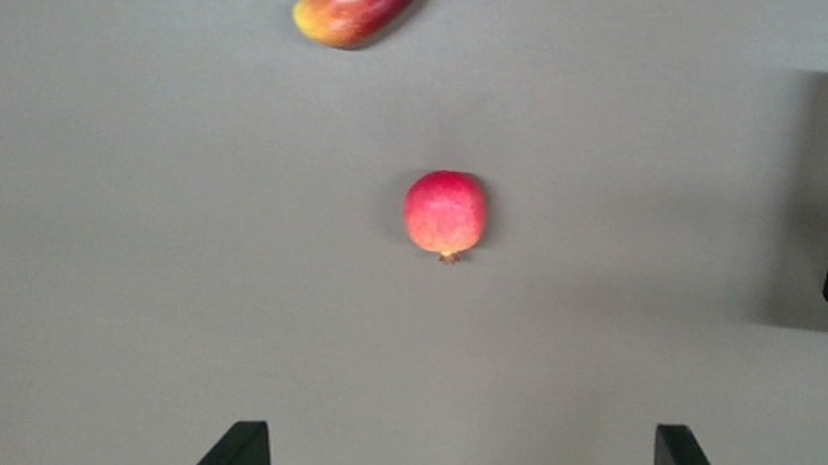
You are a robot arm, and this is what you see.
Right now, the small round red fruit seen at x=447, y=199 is 0.431 m from the gripper tips.
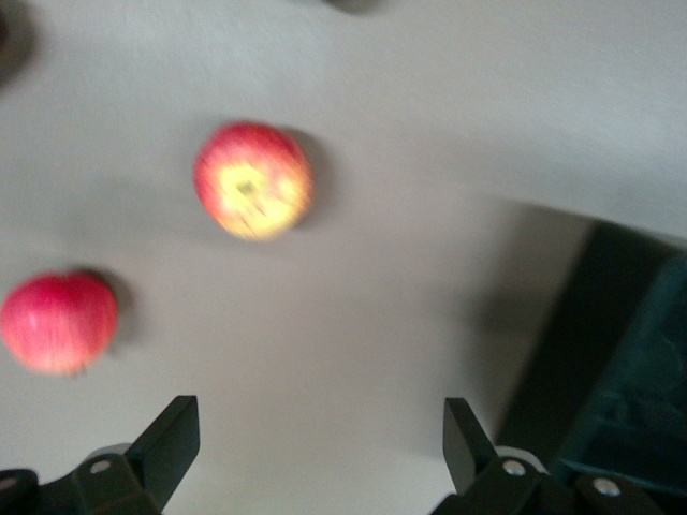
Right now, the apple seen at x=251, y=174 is 0.149 m from the gripper tips.
